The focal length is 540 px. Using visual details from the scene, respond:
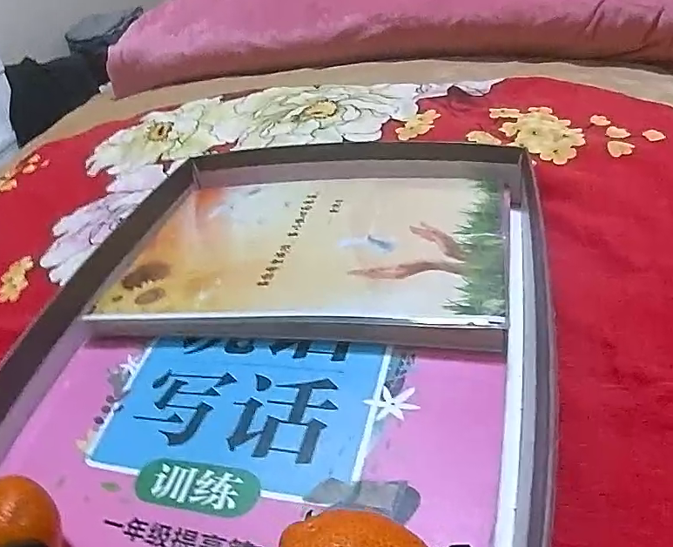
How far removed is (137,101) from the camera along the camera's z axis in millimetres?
726

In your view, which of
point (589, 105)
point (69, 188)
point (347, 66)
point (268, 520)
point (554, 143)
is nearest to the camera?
point (268, 520)

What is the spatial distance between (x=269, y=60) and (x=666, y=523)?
68.9 centimetres

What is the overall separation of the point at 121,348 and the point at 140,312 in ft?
0.069

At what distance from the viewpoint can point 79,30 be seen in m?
1.986

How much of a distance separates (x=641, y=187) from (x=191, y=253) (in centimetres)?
26.3

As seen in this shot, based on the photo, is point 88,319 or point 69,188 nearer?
point 88,319

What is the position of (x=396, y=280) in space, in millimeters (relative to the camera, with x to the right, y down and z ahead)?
(26, 3, 238)

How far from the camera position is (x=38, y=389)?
0.229m

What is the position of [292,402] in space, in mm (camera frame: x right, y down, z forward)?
(-17, 49, 200)

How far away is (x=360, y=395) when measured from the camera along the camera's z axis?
0.198m

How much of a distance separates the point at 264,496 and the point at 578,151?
0.292 metres

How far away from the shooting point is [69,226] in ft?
1.222

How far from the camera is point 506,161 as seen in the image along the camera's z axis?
12.20 inches

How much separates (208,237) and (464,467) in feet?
0.665

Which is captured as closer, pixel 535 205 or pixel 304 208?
pixel 535 205

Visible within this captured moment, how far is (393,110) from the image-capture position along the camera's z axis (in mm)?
432

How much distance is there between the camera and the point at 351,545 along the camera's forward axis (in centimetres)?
10.0

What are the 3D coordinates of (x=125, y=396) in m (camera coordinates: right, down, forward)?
(-0.094, 0.050, 0.220)

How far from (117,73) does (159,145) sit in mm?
418

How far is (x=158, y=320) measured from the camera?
0.792ft

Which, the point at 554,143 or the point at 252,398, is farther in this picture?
the point at 554,143

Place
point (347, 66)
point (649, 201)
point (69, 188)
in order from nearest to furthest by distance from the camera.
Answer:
point (649, 201)
point (69, 188)
point (347, 66)
